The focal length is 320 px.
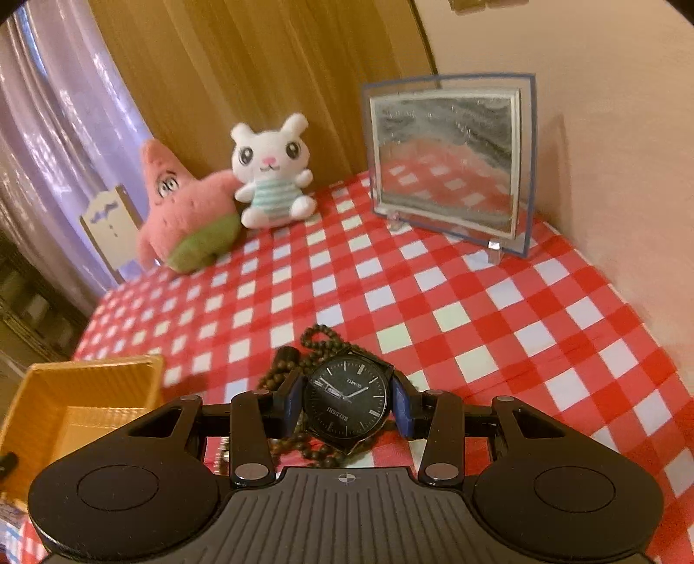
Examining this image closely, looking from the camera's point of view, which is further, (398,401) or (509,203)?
(509,203)

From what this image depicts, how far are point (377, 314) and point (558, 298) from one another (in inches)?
6.85

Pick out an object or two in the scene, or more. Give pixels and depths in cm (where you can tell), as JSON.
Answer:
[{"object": "pink star plush", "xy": [187, 221], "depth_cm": 45.6}, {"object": "white bunny plush", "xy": [271, 174], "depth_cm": 46.1}, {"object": "black-faced wristwatch", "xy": [345, 393]}, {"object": "tray", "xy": [87, 391], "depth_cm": 31.6}]

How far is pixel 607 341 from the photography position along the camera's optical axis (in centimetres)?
19.8

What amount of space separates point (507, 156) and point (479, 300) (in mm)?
136

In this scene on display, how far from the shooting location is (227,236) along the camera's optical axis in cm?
51.2

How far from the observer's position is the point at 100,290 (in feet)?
5.241

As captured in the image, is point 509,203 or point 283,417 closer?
point 283,417

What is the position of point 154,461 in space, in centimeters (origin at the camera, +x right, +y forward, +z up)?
(-4.0, 5.3, -3.4)

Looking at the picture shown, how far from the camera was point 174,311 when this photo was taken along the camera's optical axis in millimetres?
469

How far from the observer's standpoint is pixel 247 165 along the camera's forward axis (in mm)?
458

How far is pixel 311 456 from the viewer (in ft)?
0.752

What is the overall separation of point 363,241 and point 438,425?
0.355 meters

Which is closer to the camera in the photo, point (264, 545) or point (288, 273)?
point (264, 545)

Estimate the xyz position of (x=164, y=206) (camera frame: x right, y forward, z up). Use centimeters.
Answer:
(-29.7, 45.4, 15.1)

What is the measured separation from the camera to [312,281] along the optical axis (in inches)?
15.37

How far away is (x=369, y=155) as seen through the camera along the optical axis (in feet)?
1.262

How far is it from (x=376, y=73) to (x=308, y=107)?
0.430 ft
